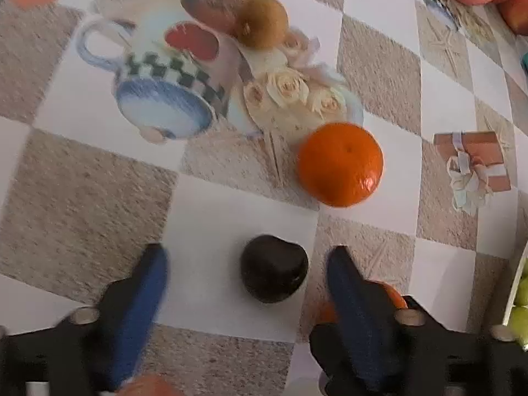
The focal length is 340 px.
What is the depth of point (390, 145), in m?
0.175
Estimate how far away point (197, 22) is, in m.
0.156
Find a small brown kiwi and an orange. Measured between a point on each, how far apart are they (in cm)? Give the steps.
Small brown kiwi: pixel (260, 23), depth ≈ 14.3 cm
Orange: pixel (340, 164), depth ≈ 12.9 cm
Offset in the image plane ≈ 7.0 cm
Depth offset = 14.3 - 12.9 = 1.4 cm
Straight-line distance = √(offset in the image plane² + depth offset²) = √(7.0² + 1.4²) = 7.1 cm
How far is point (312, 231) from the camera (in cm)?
14.9
